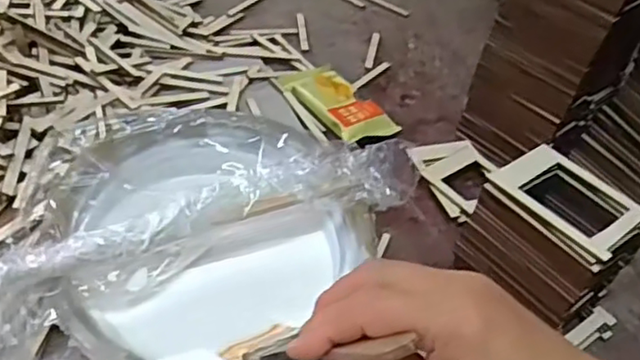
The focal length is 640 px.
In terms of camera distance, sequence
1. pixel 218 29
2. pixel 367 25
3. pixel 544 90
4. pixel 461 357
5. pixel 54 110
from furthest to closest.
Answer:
pixel 367 25 > pixel 218 29 > pixel 544 90 > pixel 54 110 > pixel 461 357

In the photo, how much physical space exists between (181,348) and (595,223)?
0.29m

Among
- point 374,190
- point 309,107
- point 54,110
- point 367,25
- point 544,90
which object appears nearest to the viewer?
point 374,190

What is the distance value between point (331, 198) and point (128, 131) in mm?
140

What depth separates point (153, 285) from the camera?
1.248 ft

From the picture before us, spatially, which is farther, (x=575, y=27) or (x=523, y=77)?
(x=523, y=77)

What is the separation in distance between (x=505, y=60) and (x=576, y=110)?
0.328 ft

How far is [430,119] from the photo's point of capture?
668mm

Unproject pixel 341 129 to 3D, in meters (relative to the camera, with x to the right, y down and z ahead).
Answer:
(0.021, -0.048, 0.610)

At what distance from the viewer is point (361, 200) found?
41.6 cm

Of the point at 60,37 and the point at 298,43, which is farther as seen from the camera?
the point at 298,43

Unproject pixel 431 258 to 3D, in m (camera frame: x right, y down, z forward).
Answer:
(0.091, 0.065, 0.526)

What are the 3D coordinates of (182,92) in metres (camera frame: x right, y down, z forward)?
(-0.129, -0.082, 0.604)

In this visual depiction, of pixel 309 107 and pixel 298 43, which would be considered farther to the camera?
pixel 298 43

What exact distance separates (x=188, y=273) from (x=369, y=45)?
44.1 centimetres

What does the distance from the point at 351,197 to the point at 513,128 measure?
24.7 cm

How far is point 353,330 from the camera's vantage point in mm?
281

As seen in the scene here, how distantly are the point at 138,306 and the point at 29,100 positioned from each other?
229 millimetres

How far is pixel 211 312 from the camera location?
1.288ft

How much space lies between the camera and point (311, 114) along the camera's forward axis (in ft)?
2.04

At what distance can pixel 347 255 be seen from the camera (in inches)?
16.11

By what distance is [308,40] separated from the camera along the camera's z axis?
2.420 feet

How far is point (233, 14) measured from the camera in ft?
2.47
